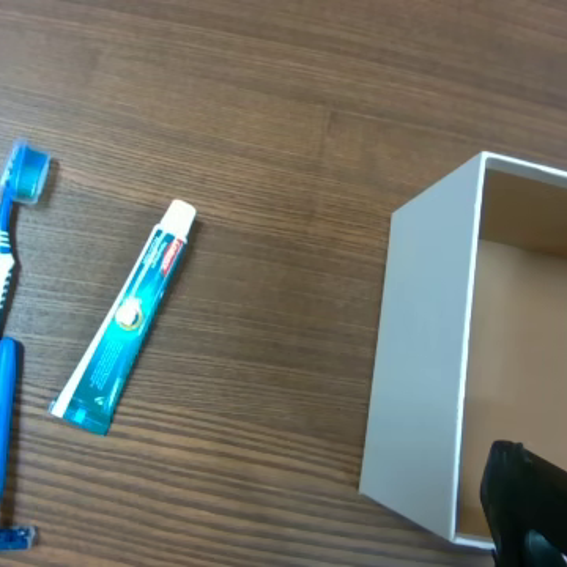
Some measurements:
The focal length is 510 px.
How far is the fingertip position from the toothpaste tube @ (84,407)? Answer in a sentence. The distance from the fingertips to the toothpaste tube @ (84,407) is 0.218 meters.
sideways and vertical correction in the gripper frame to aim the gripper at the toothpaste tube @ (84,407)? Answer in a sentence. In the tool frame, pointing the fingers straight at the toothpaste tube @ (84,407) calls for a shift of 0.088 meters left and 0.118 meters down.
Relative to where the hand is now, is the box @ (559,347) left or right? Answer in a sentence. With the gripper as reference, the box @ (559,347) sits to the right.
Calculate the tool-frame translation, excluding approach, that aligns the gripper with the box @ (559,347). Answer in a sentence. The in-plane displacement from the gripper axis to the box @ (559,347) amounts to 0.223 meters right and 0.122 meters down.
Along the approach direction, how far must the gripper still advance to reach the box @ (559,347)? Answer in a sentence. The fingertips would draw level with the box @ (559,347) after a forward move of 0.228 meters.
